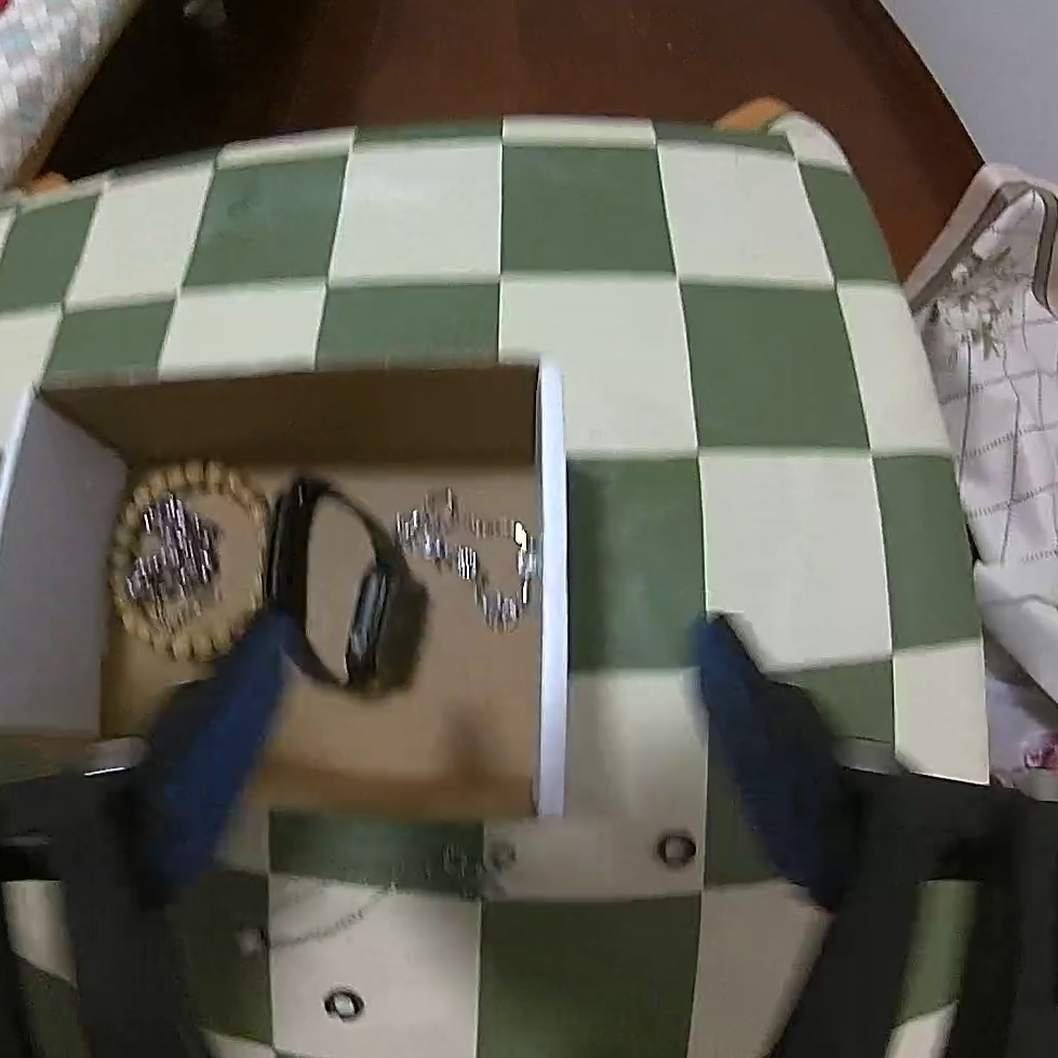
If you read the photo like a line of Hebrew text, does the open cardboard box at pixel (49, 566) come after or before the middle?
after

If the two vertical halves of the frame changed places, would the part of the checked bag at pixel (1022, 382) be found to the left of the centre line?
yes

